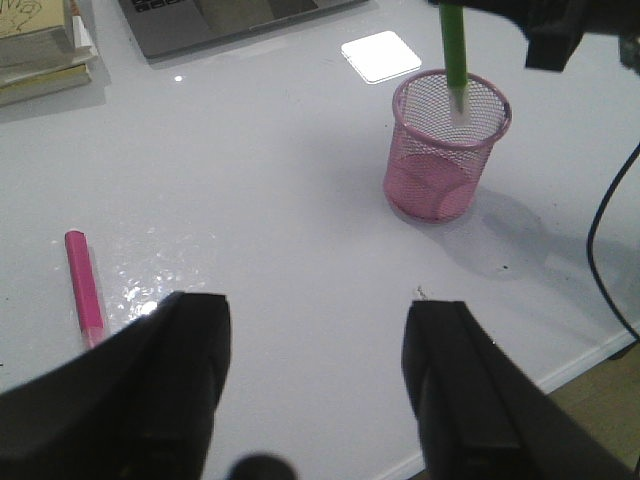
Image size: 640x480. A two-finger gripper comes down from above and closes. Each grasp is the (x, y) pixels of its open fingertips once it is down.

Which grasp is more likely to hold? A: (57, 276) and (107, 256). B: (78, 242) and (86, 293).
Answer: A

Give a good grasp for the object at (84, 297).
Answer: [[61, 296], [111, 279]]

